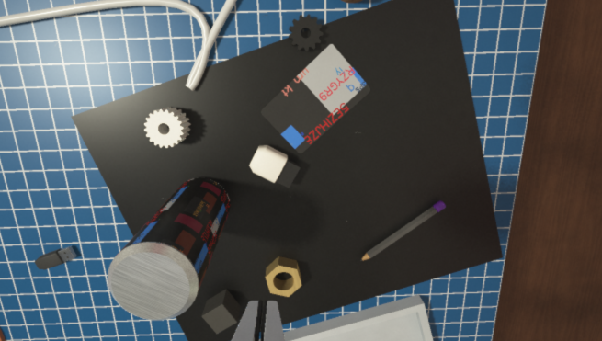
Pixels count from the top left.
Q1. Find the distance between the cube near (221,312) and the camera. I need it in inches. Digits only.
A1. 12.9

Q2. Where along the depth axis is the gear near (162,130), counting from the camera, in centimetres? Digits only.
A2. 28.9

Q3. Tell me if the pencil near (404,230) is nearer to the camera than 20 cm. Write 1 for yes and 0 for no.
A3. 0

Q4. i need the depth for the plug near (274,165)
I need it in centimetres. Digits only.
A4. 30.0

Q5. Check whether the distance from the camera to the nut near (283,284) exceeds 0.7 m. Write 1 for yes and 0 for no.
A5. 0

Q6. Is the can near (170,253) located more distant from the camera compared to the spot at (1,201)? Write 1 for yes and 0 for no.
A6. 0

